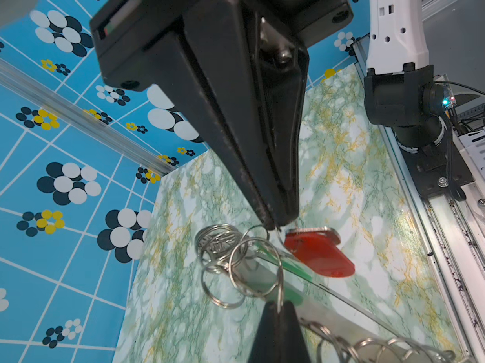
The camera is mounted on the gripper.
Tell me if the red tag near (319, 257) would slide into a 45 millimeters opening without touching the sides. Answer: yes
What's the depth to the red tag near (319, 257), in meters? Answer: 0.119 meters
